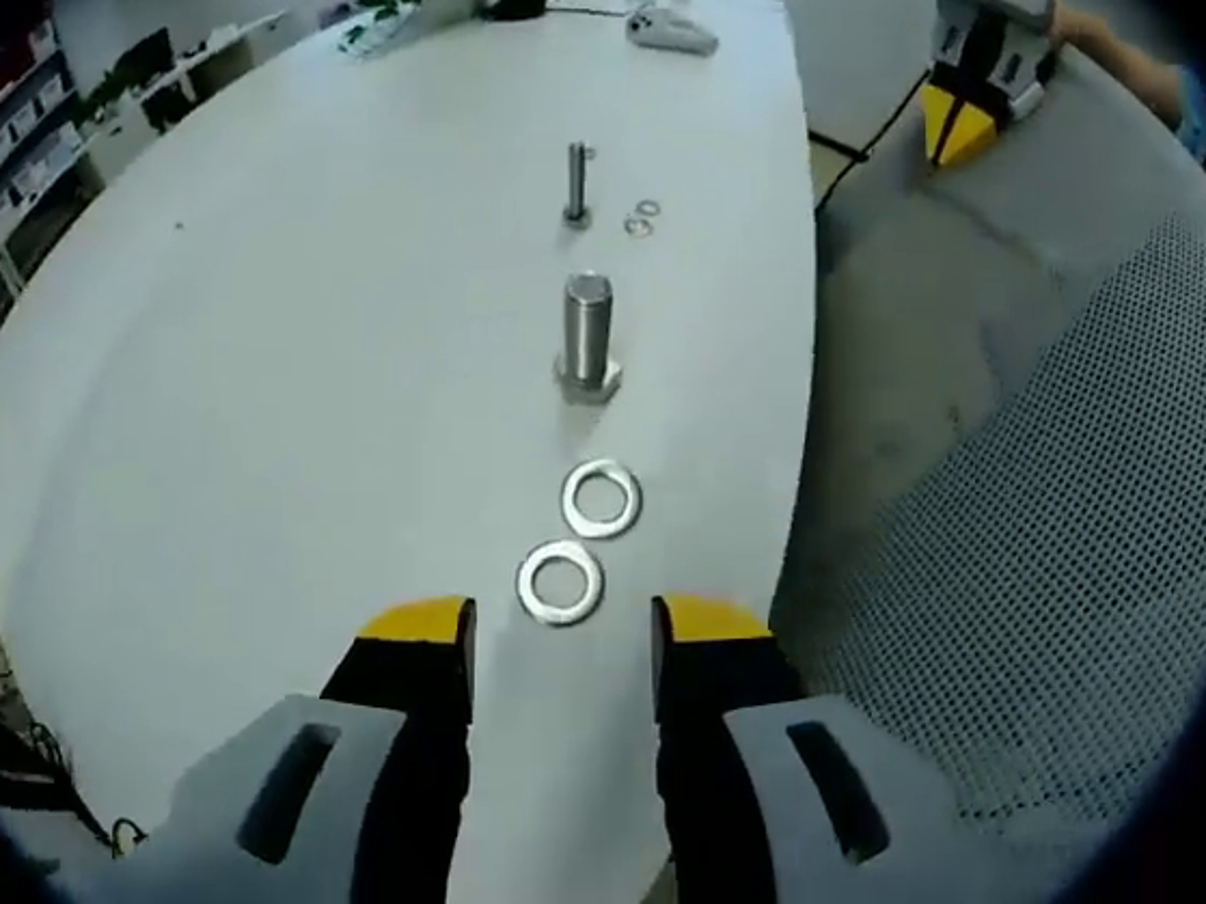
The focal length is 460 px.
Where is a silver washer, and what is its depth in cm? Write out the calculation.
Pixel: (566, 551)
Edge pixels: (516, 582), (603, 582)
Size in pixels = 603 - 516 = 87 px
True size ≈ 3.6 cm
Depth = focal length · true size / size in pixels = 460 · 3.6 / 87 = 19.0 cm
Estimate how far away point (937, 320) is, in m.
0.177
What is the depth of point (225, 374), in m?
0.239
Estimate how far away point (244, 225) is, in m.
0.326
